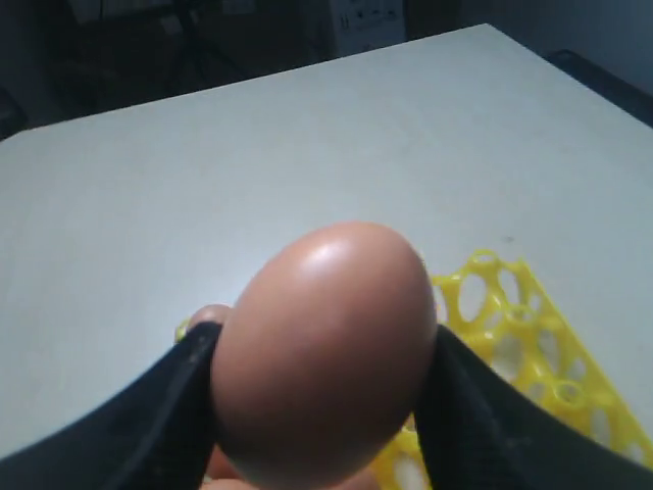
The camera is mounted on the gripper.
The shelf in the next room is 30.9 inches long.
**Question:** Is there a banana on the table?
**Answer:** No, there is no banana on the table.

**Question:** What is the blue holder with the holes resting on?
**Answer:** The holder is yellow, and it rests on a pale table.

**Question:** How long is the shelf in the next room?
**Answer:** The shelf in the next room is 30.9 inches long.

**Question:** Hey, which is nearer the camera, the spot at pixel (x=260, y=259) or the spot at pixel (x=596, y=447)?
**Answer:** The spot at pixel (x=596, y=447), by the look of it.

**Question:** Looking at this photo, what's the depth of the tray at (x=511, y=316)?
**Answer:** The tray at (x=511, y=316) sits about 11.6 in away.

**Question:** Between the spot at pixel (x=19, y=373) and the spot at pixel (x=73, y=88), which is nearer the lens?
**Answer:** That would be the spot at pixel (x=19, y=373).

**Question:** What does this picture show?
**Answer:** A brown egg is held between dark gripper fingers above a pale table, with a yellow holder full of holes and more eggs behind it.

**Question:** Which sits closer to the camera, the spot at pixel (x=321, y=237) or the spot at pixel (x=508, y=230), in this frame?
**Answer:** The spot at pixel (x=321, y=237) is nearer the lens.

